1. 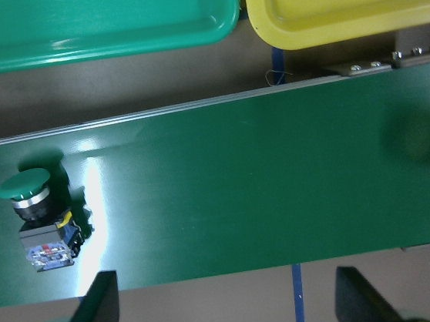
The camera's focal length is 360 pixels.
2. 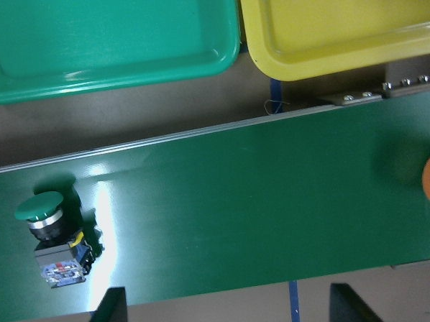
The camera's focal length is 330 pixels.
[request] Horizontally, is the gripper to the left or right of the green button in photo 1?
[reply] right
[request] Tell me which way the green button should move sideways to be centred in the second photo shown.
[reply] right
